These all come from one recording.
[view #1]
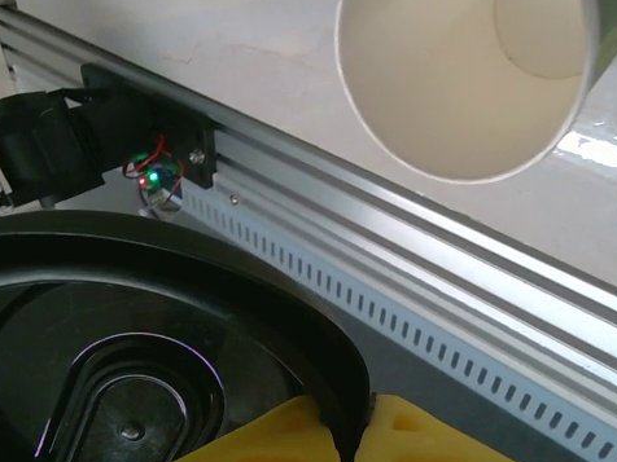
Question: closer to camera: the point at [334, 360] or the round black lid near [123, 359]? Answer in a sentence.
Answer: The point at [334, 360] is nearer.

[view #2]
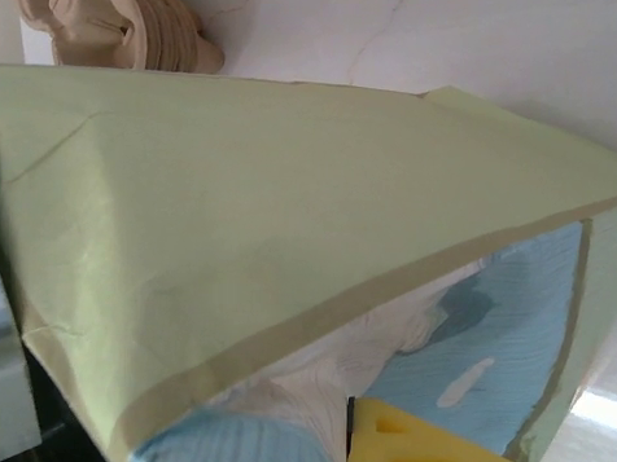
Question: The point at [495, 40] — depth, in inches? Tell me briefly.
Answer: 10.5 inches, roughly.

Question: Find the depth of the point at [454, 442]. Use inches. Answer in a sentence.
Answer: It's about 2.8 inches away.

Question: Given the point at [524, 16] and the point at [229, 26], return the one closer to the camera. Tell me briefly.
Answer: Should be the point at [524, 16].

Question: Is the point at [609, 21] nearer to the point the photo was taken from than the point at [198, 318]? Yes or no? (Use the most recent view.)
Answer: No.

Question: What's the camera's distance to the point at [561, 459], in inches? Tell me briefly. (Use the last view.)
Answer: About 10.7 inches.

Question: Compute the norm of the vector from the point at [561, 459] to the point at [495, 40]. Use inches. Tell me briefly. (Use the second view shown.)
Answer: Just about 9.2 inches.

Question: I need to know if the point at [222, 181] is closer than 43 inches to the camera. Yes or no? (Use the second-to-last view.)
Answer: Yes.

